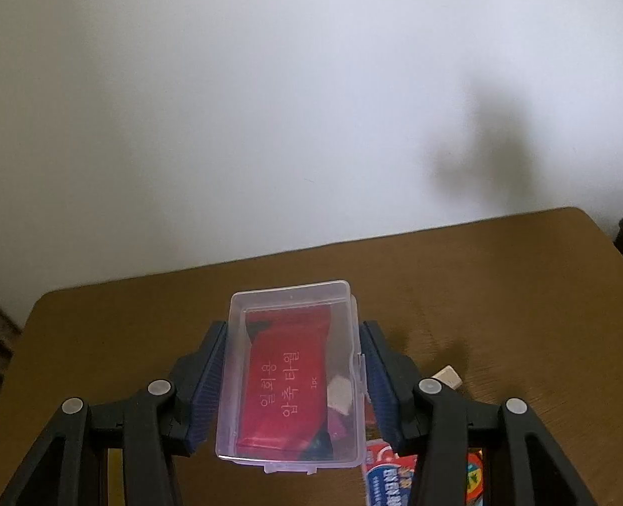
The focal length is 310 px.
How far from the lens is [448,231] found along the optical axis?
1.764 ft

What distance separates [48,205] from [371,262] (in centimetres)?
61.5

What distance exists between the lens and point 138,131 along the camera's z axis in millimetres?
391

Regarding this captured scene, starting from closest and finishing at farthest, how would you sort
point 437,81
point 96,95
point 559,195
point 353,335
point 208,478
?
point 353,335 < point 208,478 < point 96,95 < point 437,81 < point 559,195

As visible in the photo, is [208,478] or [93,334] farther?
[93,334]

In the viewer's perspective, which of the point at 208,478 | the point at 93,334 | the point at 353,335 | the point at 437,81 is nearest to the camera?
the point at 353,335

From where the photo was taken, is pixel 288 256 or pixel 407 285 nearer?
pixel 407 285

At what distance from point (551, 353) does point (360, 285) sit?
0.320m

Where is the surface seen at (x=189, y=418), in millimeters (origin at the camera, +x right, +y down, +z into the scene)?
(-31, 44, 69)

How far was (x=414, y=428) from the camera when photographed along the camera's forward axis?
0.222 ft

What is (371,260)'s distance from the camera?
1.702 feet

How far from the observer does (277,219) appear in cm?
52.5

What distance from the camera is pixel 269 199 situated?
0.500 meters

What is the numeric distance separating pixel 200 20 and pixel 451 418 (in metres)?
0.466

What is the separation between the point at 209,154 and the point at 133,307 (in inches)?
12.93

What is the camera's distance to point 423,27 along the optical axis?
34.6 cm

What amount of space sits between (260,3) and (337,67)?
0.143 meters

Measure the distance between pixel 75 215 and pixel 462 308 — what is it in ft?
2.230

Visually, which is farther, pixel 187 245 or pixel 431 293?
pixel 187 245

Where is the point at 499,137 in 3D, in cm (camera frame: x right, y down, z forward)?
(35.0, -21.0, 46.9)

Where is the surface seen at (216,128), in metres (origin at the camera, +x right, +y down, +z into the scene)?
(-0.138, -0.183, 0.414)

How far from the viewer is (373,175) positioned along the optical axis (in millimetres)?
496

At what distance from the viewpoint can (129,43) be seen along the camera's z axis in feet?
0.995
